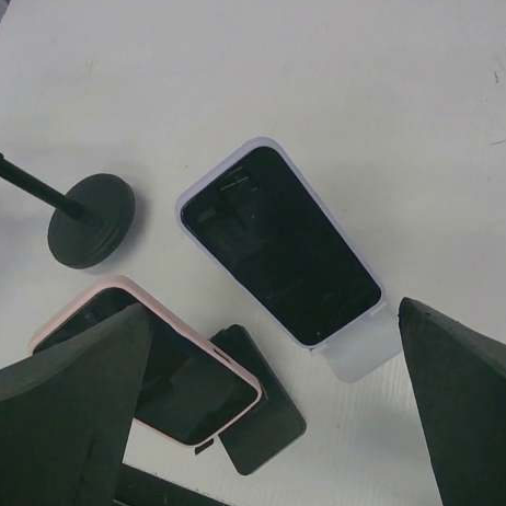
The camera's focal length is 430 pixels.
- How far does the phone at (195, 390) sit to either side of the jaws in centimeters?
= left: 5.5
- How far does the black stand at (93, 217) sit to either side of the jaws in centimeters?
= left: 20.4
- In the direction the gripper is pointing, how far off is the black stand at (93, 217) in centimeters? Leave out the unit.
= 25.4
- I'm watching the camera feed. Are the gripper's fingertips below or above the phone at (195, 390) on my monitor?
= above
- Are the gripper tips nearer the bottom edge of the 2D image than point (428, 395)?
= no
